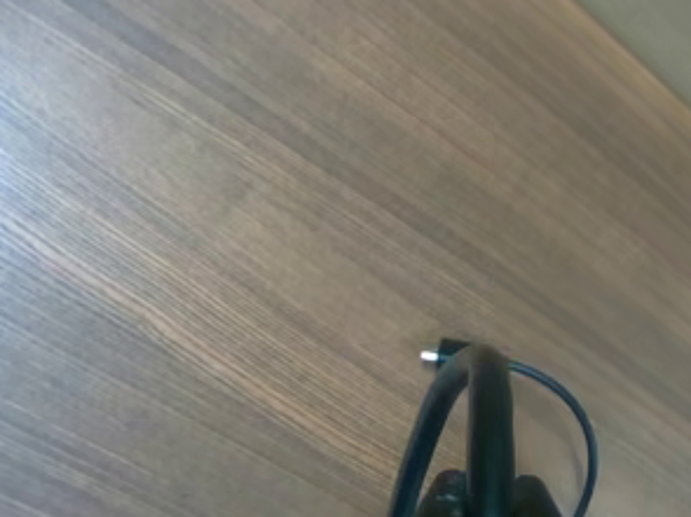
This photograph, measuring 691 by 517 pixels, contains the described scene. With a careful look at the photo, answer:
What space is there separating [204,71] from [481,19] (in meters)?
0.198

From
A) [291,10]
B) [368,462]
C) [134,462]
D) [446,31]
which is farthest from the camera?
[446,31]

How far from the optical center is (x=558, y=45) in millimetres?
546

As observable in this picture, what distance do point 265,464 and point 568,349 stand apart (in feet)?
0.684

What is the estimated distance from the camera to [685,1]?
50.8cm

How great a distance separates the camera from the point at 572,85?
1.782 feet

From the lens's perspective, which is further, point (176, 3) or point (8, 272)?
point (176, 3)

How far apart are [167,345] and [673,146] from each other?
0.399 metres

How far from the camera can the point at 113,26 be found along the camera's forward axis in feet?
1.464

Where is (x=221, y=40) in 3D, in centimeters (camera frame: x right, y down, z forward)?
(-7.0, -12.8, 46.4)

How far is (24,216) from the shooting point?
1.352 ft

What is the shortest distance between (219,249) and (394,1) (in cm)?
20.7

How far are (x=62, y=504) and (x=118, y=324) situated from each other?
0.088 meters

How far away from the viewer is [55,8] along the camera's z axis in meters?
0.438

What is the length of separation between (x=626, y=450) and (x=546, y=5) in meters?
0.329

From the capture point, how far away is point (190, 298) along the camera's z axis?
428 mm

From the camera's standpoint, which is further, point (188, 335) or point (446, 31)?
point (446, 31)

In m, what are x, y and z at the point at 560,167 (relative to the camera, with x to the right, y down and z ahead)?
(0.153, -0.065, 0.523)

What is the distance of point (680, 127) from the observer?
570 millimetres

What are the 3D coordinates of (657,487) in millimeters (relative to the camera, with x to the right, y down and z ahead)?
(213, 159, 494)

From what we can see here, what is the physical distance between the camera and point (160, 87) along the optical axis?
447 millimetres

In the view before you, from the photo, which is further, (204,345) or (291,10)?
(291,10)

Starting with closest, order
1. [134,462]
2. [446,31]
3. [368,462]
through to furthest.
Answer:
[134,462] → [368,462] → [446,31]
